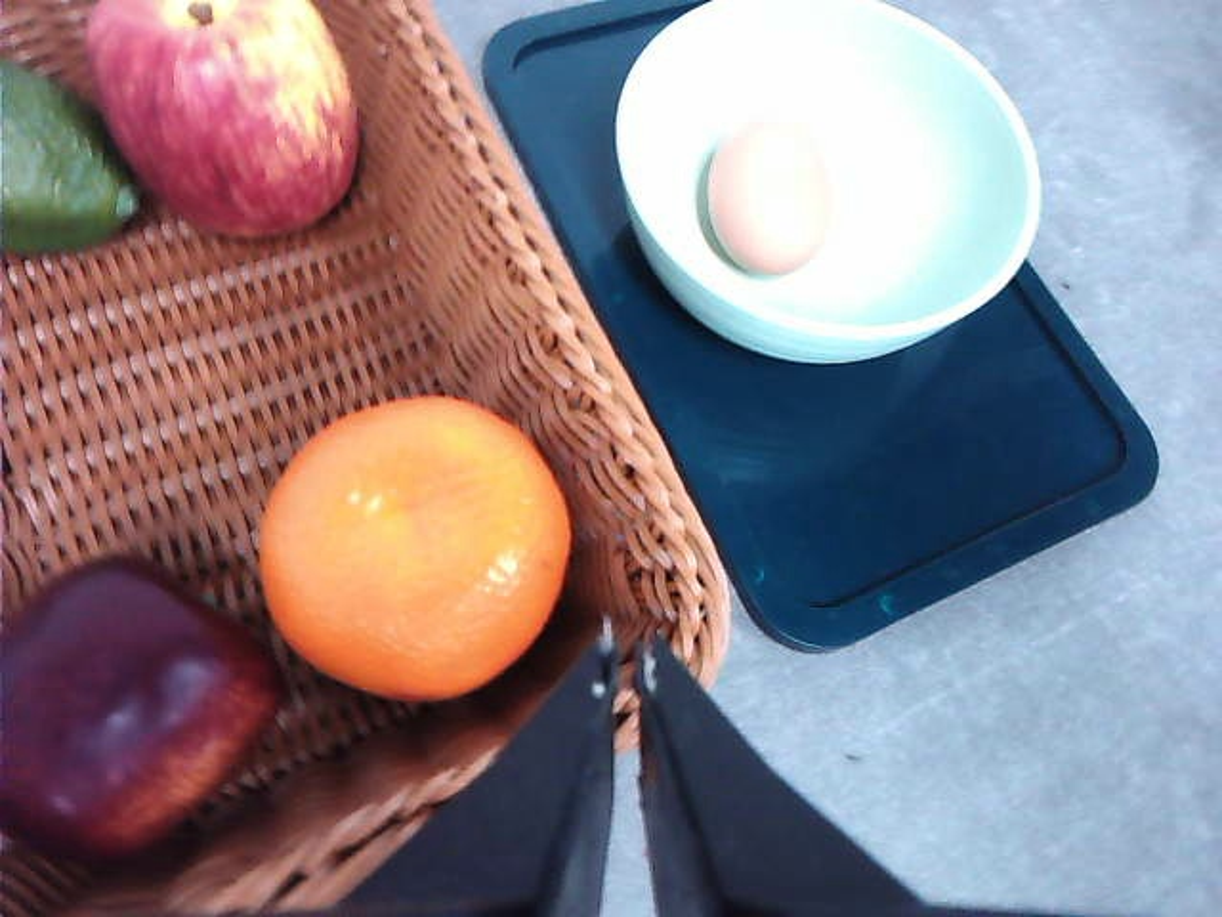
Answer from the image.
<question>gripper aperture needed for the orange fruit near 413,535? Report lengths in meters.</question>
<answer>0.074</answer>
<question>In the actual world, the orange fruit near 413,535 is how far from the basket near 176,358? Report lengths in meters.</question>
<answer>0.127</answer>
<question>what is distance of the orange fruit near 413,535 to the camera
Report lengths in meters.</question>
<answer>0.203</answer>
